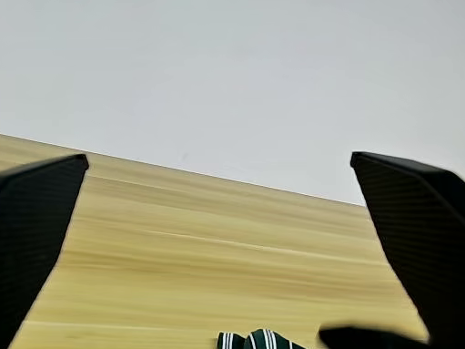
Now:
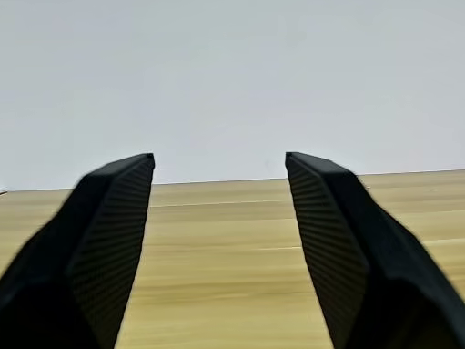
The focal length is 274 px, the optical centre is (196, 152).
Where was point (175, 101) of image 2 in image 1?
[105, 70]
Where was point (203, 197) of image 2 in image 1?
[108, 172]
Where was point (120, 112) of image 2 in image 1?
[41, 62]
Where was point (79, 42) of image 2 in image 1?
out of view
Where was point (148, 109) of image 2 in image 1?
[74, 69]
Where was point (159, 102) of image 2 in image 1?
[88, 66]
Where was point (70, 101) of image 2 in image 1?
out of view
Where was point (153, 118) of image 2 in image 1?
[77, 79]
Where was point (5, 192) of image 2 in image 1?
out of view
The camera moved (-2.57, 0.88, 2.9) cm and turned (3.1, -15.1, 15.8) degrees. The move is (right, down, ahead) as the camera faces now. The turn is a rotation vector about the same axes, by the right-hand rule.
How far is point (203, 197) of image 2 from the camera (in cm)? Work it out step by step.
In image 1: (108, 172)
Lens distortion: small
Without the rotation = (108, 172) rotated by (-3.1, 15.1, -15.8) degrees = (192, 198)
Parallax in x = 192 − 203 = -11 px
Pixels from centre = 192 − 196 = -4 px
Depth = (focal length × move right − pixels from centre × move ahead) ÷ parallax = (274 × (-2.57) − (-4) × 2.9) ÷ (-11) = (-704.18 − (-11.6)) ÷ (-11) = -692.58 ÷ (-11) = 63.0 cm
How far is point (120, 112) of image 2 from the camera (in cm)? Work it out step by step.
In image 1: (41, 62)
Lens distortion: small
Without the rotation = (41, 62) rotated by (-3.1, 15.1, -15.8) degrees = (112, 118)
Parallax in x = 112 − 120 = -8 px, too small to triangulate
Estimated depth ≈ 64.6 cm
